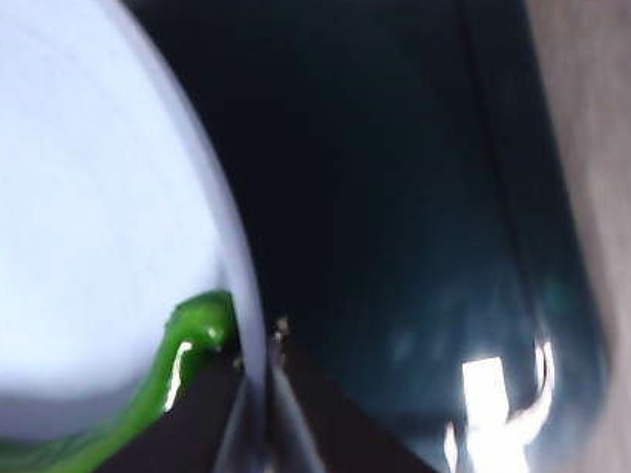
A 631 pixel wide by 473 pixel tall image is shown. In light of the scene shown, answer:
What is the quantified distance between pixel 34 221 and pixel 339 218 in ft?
0.252

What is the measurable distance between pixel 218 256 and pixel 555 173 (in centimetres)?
7.7

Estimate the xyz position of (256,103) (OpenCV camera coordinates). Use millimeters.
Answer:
(-16, -36, 187)

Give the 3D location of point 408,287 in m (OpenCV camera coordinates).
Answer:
(0.023, 0.013, 0.176)

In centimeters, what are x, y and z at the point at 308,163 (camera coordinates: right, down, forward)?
(-0.2, -2.0, 18.3)

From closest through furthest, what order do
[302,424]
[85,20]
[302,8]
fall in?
1. [302,424]
2. [85,20]
3. [302,8]

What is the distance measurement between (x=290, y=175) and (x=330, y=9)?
0.044 meters

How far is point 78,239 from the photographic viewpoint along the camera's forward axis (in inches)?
6.28

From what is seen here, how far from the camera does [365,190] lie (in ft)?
0.582

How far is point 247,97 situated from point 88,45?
5.9cm

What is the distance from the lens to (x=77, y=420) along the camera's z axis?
170 mm

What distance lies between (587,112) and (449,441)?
0.086 m

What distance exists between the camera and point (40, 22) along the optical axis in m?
0.139

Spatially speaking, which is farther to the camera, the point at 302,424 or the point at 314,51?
the point at 314,51

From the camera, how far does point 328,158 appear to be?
0.180 m

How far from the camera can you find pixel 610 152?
15.6cm

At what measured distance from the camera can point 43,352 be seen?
0.173 meters

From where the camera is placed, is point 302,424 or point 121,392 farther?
point 121,392

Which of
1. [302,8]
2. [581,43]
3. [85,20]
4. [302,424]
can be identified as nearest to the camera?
[302,424]

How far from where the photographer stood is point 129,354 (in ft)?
0.524

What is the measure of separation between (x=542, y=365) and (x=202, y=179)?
0.315ft

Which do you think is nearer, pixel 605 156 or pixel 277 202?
pixel 605 156

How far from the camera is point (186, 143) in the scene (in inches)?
4.55
